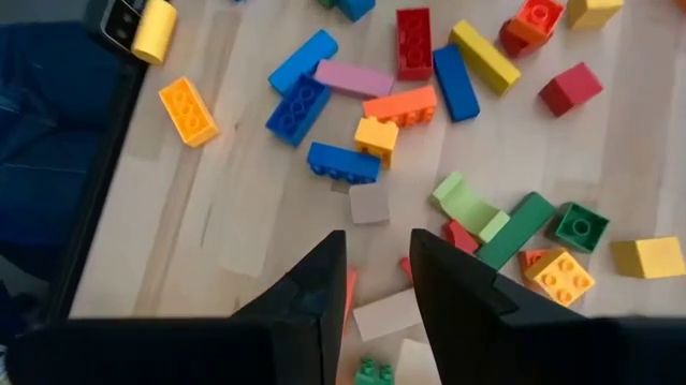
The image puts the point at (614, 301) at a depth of 29.0cm.
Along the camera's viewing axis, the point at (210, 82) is 37.6cm out.
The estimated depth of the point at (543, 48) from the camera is 33.4cm.
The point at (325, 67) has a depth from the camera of 34.5cm.
